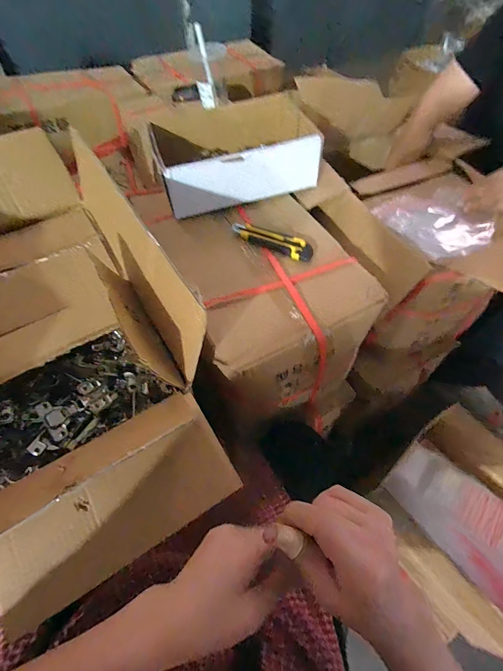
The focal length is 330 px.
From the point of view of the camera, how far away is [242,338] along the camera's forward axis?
1.638 feet

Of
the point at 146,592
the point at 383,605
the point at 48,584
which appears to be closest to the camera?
the point at 383,605

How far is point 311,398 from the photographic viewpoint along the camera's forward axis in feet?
2.21

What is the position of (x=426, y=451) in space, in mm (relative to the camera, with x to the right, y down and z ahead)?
(392, 260, 747)

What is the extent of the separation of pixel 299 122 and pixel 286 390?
0.54m

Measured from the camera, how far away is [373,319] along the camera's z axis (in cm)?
54.4

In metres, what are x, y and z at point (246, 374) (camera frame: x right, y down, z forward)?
(-0.008, 0.055, 0.471)

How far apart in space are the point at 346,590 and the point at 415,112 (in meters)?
0.97

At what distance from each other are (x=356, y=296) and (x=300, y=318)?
10.1 cm

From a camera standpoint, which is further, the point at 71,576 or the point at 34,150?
the point at 34,150

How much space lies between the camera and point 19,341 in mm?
530

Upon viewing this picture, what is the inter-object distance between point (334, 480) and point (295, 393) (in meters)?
0.30

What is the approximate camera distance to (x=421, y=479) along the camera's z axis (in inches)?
28.33

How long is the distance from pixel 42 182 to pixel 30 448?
0.54 m

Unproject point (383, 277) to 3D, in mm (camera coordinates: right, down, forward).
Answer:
(238, -105, 603)

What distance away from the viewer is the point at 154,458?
404mm

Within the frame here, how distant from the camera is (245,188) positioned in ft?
2.08

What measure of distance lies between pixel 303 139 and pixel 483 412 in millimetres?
763

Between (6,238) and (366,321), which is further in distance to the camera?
(6,238)

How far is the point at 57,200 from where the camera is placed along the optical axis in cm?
72.7

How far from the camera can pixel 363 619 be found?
239 mm

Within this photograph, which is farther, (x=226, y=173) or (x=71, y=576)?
(x=226, y=173)

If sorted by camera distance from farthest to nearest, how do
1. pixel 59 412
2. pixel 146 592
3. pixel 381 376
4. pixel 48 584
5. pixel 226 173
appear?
pixel 381 376, pixel 226 173, pixel 59 412, pixel 48 584, pixel 146 592
